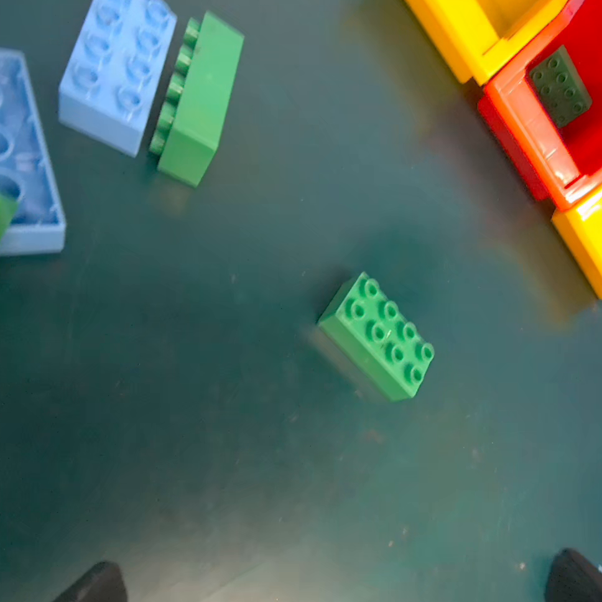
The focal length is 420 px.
What horizontal-and-vertical displacement aligns the gripper with the light blue lego located at (117, 61)? Round it. -> Shift 9 centimeters to the left and 11 centimeters up.
is the green brick located at (191, 118) left of the jaws
Answer yes or no. -> yes
What is the projected distance from the fingertips to the light blue lego located at (117, 61) along the approach direction? Round it. -> Still 14 centimeters.
which way to nudge the arm for the green lego located at (365, 325), left or right -> Pretty sure it's right.
How much further along its pointing direction must the tool tip go to reach the level of the green lego located at (365, 325)? Round it. -> About 14 centimeters.
